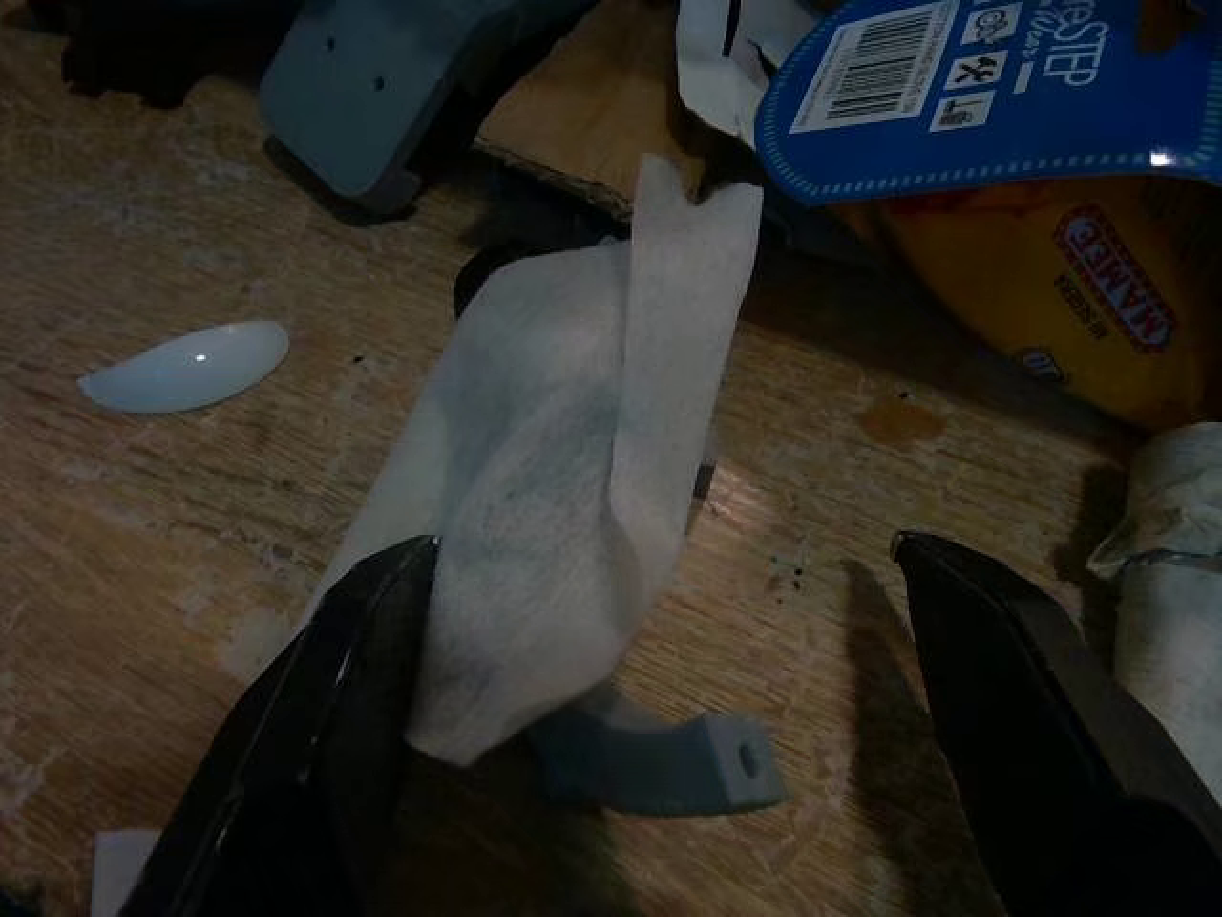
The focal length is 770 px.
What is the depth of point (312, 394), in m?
0.17
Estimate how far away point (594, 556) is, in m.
0.09
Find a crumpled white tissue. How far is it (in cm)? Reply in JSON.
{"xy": [575, 476], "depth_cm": 9.1}
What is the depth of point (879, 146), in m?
0.15
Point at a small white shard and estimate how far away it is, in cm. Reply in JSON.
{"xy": [184, 367], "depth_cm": 16.6}
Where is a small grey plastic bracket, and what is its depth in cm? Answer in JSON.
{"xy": [659, 767], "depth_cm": 11.3}
